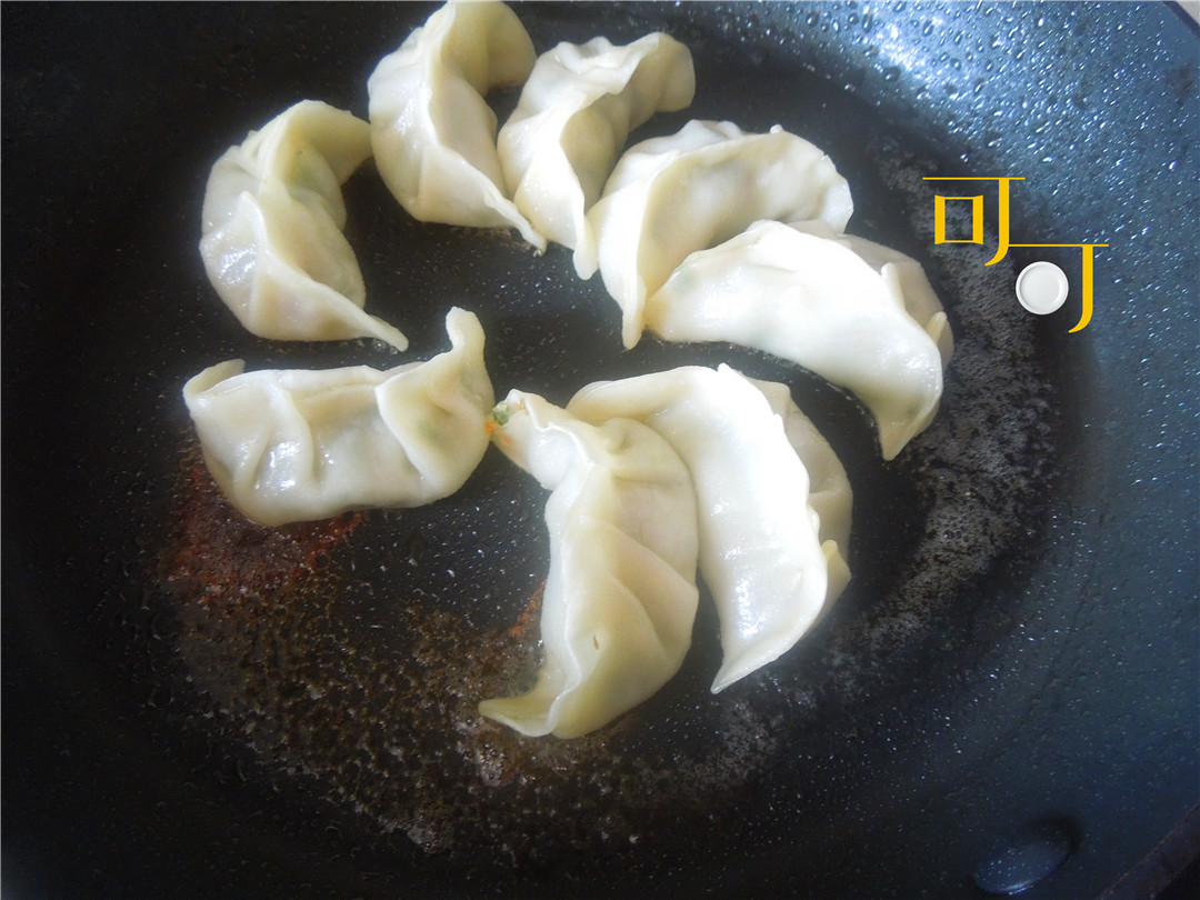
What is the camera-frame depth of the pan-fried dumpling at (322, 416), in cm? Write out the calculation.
Edge pixels: (202, 457), (493, 389)
Actual span across the view ≈ 6.7 cm
Apparent span = √((493 - 202)² + (457 - 389)²) = 299 px
Focal length ≈ 870 px
Distance from the camera = focal length · actual span / apparent span = 870 · 6.7 / 299 = 19.5 cm
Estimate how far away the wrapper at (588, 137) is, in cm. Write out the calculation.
Edge pixels: (673, 38), (527, 220)
Actual span across the view ≈ 6.4 cm
Apparent span = √((673 - 527)² + (220 - 38)²) = 233 px
Distance from the camera = focal length · actual span / apparent span = 870 · 6.4 / 233 = 23.9 cm
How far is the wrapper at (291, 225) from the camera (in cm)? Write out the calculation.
Edge pixels: (306, 99), (306, 340)
Actual span across the view ≈ 6.2 cm
Apparent span = 340 - 99 = 241 px
Distance from the camera = focal length · actual span / apparent span = 870 · 6.2 / 241 = 22.4 cm
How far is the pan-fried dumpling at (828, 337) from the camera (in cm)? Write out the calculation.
Edge pixels: (674, 269), (937, 411)
Actual span across the view ≈ 7.2 cm
Apparent span = √((937 - 674)² + (411 - 269)²) = 299 px
Distance from the camera = focal length · actual span / apparent span = 870 · 7.2 / 299 = 20.9 cm
